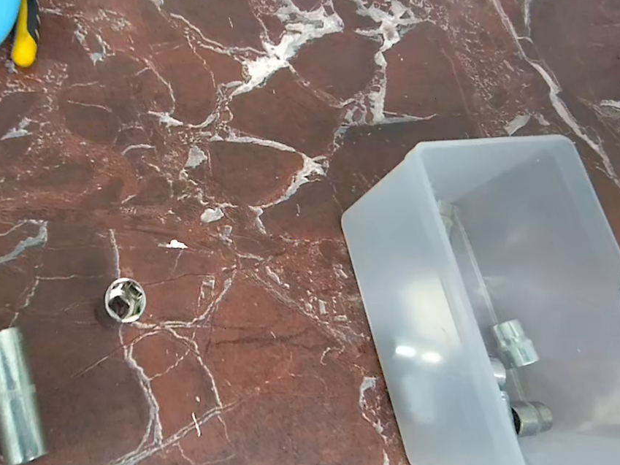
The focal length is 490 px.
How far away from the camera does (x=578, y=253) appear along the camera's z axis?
303mm

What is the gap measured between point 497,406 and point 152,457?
0.139 m

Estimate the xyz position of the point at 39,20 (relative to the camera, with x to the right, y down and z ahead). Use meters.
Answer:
(-0.144, -0.107, 0.232)

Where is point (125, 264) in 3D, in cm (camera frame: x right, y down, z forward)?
(-8.8, 1.5, 22.3)

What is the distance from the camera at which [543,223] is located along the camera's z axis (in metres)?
0.314

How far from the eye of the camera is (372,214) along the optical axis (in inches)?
10.65

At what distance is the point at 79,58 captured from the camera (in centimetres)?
23.9

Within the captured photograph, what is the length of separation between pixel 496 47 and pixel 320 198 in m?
0.225

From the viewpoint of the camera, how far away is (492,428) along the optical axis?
0.223 m

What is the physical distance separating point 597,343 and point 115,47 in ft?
0.956

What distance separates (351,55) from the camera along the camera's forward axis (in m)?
0.347

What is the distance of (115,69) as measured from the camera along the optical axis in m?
0.249

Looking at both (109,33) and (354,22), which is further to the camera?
(354,22)

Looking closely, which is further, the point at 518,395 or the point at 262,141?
the point at 518,395

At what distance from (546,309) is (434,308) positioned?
107 millimetres

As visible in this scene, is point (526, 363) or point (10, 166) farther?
point (526, 363)

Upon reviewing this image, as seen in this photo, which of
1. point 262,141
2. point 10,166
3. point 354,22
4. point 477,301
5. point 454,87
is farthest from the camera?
point 454,87

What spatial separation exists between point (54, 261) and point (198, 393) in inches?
3.47

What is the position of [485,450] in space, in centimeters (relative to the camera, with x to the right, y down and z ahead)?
(6.6, 8.1, 22.8)

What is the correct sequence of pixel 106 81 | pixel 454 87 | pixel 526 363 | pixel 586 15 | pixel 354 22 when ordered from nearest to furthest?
1. pixel 106 81
2. pixel 526 363
3. pixel 354 22
4. pixel 454 87
5. pixel 586 15

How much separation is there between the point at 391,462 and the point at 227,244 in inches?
5.13

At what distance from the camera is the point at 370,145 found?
331 millimetres

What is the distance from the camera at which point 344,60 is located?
13.50 inches
